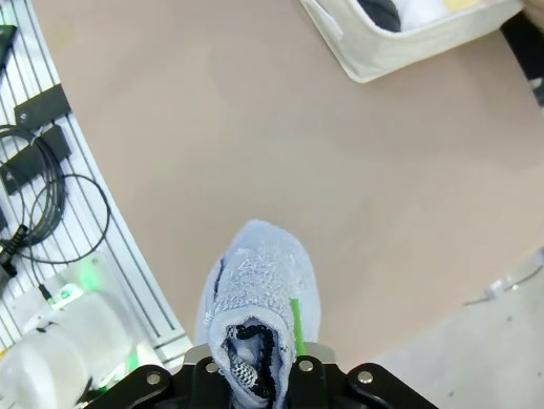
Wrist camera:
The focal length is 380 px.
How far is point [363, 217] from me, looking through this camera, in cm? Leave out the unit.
45.8
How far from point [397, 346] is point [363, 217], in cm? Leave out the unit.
18.0
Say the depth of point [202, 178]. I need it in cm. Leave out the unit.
45.3
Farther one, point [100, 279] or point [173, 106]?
point [100, 279]
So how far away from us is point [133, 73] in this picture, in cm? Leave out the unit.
44.8
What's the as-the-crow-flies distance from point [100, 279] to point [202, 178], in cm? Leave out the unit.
29.0
